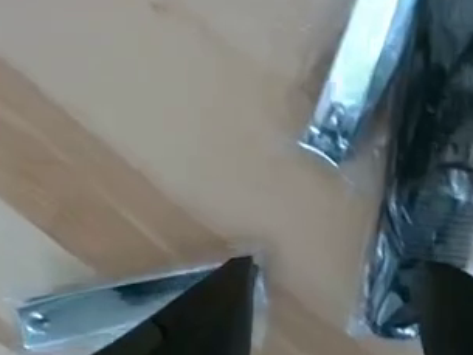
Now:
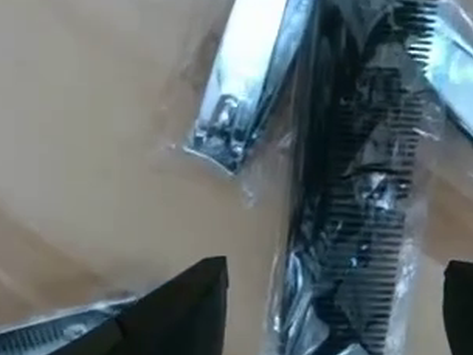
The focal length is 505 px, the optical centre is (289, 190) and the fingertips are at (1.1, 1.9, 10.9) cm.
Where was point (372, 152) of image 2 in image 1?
[453, 152]
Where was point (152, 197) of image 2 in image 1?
[271, 181]
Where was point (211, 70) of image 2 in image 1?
[324, 84]
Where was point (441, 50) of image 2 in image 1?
out of view
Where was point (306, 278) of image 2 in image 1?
[391, 253]
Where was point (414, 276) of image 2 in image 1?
out of view
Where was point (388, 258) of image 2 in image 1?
[461, 242]
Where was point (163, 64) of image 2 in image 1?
[285, 77]
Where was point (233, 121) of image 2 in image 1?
[340, 123]
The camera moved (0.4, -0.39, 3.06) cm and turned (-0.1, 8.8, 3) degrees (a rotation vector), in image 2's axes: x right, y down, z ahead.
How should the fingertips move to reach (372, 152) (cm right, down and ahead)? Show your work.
In image 1: (453, 152)
Lens distortion: small
Without the rotation = (453, 152) rotated by (0.1, -8.8, -3) degrees = (369, 146)
Disparity in y = 146 − 152 = -6 px, too small to triangulate
Depth by eye ≈ 11.8 cm
Right of the camera = (x − centre x) × depth / focal length = (372 − 289) × 11.8 / 505 = 1.9 cm
Down from the camera = (y − centre y) × depth / focal length = (152 − 190) × 11.8 / 505 = -0.9 cm
Offset = (right, down, depth) − fingertips = (1.9, -0.9, 11.8) − (1.1, 1.9, 10.9) = (0.8, -2.8, 0.9) cm
Between the fingers? no
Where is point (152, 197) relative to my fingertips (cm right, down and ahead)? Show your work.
In image 1: (271, 181)
Lens distortion: small
Without the rotation = (271, 181) rotated by (0.1, -8.8, -3) degrees = (192, 183)
Disparity in x = 192 − 152 = 40 px
Pixels from centre = 192 − 289 = -97 px
Depth = (focal length × move right − pixels from centre × move ahead) / disparity = (505 × 0.4 − (-97) × 3.06) / 40 = (202 − (-296.82)) / 40 = 498.82 / 40 = 12.5 cm
Right of the camera = (x − centre x) × depth / focal length = (152 − 289) × 12.5 / 505 = -3.4 cm
Down from the camera = (y − centre y) × depth / focal length = (197 − 190) × 12.5 / 505 = 0.2 cm
Offset = (right, down, depth) − fingertips = (-3.4, 0.2, 12.5) − (1.1, 1.9, 10.9) = (-4.5, -1.7, 1.6) cm
Between the fingers? no
